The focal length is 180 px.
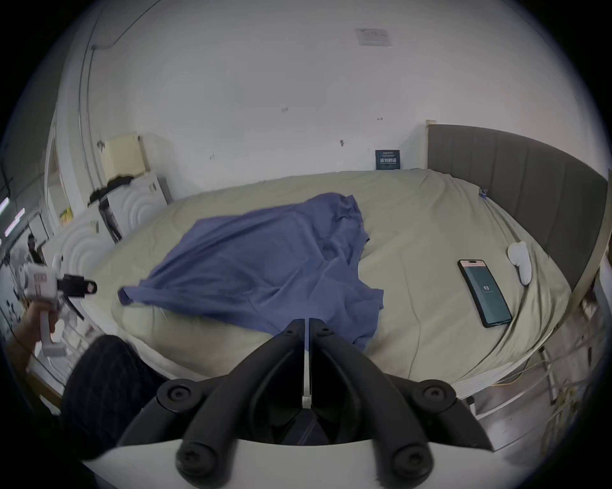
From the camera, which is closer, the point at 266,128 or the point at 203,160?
the point at 266,128

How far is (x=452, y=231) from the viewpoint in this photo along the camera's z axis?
37.4 centimetres

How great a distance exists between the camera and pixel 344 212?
501 mm

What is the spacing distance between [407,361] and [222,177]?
1533 mm

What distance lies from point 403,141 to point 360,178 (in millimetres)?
542

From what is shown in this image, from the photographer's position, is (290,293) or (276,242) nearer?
(290,293)

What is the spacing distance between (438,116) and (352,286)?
1.387 m

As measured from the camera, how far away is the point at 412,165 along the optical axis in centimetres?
105.9

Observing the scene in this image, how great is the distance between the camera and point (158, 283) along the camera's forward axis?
0.356 metres

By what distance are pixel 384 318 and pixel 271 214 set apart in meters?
0.457

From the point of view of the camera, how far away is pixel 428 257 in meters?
0.328

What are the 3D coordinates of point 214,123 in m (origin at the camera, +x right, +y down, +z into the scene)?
(-0.691, -0.908, 1.042)

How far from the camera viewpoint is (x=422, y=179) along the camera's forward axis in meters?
0.719

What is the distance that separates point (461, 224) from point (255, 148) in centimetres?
126.7

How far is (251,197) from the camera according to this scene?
84.4cm

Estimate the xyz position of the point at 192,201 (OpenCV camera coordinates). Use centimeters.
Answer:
(-78.6, -29.7, 106.5)

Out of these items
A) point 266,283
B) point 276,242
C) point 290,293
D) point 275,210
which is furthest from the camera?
point 275,210

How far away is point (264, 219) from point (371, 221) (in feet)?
1.065

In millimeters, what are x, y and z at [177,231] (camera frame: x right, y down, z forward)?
(-552, -55, 648)

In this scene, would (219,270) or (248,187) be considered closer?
(219,270)

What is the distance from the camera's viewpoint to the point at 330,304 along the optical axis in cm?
23.8

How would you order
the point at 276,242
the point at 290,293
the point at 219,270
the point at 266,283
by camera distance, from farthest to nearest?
1. the point at 276,242
2. the point at 219,270
3. the point at 266,283
4. the point at 290,293

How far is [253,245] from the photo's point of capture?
0.449m
